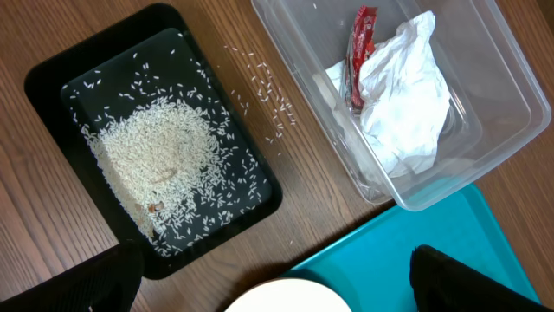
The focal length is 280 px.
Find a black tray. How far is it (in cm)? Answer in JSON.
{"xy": [154, 25], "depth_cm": 33.2}
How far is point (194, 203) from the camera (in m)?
0.351
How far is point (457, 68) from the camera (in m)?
0.357
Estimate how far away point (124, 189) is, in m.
0.342
